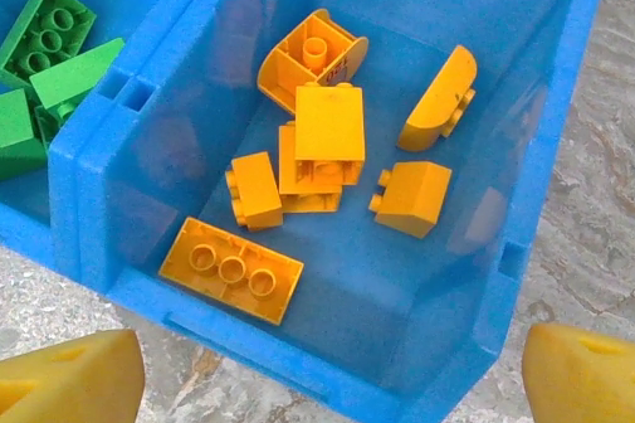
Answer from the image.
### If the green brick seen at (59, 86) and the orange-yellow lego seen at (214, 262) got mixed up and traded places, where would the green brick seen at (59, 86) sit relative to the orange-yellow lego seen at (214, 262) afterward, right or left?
right

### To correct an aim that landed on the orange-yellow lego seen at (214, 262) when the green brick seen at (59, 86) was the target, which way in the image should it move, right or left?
left

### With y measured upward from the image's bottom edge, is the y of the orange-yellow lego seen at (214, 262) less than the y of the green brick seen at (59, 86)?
yes

